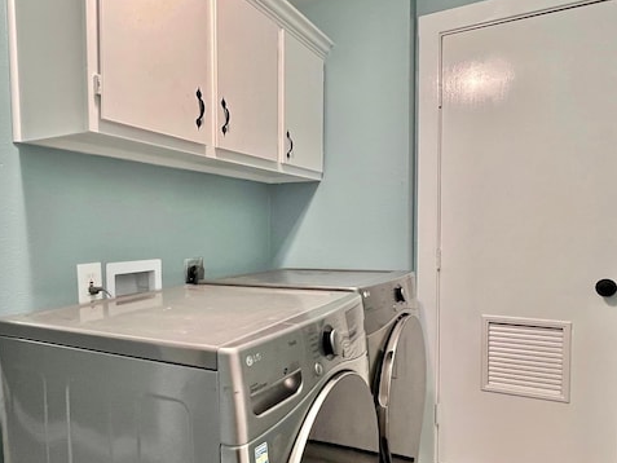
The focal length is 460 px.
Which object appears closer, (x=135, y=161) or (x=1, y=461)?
(x=1, y=461)

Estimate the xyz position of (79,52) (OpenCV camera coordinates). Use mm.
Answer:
(-552, -429, 1099)

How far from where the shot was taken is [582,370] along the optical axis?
6.43 ft

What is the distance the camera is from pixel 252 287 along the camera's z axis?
1.62 m

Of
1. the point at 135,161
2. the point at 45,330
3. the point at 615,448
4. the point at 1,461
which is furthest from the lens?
the point at 615,448

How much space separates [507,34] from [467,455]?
188cm

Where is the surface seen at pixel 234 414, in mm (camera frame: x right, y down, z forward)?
(-120, 296, 723)

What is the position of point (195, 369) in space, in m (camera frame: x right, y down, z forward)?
(-0.19, 0.23, 0.75)

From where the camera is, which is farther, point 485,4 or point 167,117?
point 485,4

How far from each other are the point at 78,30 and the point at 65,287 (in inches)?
28.0

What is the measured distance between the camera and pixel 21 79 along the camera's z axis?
1.20m

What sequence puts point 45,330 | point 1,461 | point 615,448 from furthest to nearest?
point 615,448 → point 1,461 → point 45,330

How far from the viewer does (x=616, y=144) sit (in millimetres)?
1911

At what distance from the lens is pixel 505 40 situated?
2.09 metres

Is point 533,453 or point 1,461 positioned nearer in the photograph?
point 1,461

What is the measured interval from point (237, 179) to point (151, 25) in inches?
38.6

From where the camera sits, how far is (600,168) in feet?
6.35

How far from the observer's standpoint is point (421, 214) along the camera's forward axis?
87.1 inches

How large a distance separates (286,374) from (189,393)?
0.19 meters

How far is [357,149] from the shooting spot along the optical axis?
228 cm

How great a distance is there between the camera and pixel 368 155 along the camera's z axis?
2258 mm

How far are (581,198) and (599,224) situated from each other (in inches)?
4.8

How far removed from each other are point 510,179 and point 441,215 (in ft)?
1.04
